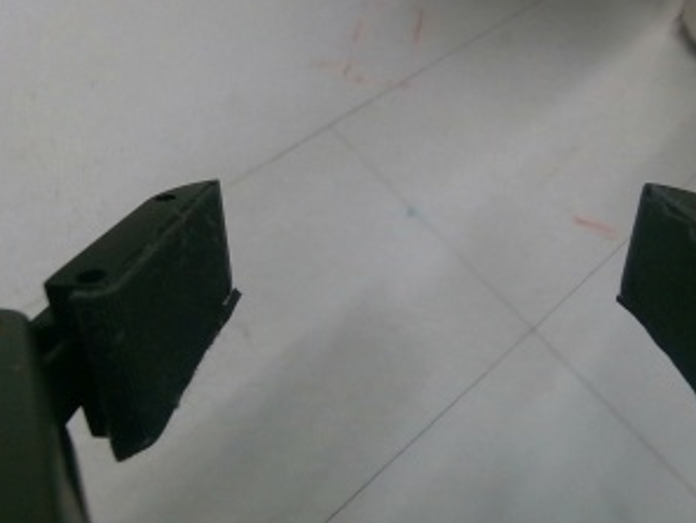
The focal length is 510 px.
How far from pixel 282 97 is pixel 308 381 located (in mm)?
98

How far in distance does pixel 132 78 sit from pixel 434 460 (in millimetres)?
157

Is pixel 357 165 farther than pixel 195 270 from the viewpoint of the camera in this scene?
Yes

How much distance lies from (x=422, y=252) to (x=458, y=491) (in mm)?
65

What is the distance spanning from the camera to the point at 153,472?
0.122 meters

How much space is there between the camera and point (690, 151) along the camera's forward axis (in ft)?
0.545

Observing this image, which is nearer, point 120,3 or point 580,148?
point 580,148

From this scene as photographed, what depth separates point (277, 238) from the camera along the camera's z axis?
0.495ft

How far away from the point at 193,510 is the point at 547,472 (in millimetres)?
84

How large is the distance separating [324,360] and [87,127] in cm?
10.9

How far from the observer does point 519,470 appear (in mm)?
121

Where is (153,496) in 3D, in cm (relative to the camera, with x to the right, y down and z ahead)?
(-4.4, 5.4, 12.0)

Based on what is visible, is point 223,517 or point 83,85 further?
point 83,85

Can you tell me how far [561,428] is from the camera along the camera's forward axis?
12.6 cm

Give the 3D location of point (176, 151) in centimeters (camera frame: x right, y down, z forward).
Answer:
(-5.4, -3.5, 16.5)

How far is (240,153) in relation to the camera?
16.5cm

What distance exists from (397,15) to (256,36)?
5.4cm

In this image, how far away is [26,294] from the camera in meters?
0.142

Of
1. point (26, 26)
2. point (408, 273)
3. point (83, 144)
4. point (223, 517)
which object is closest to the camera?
point (223, 517)

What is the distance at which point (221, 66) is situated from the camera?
0.597ft

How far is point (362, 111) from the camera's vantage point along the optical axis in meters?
0.173

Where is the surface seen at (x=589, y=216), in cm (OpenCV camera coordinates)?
(7.7, -1.4, 15.4)

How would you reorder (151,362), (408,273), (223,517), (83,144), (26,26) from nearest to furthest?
(151,362), (223,517), (408,273), (83,144), (26,26)
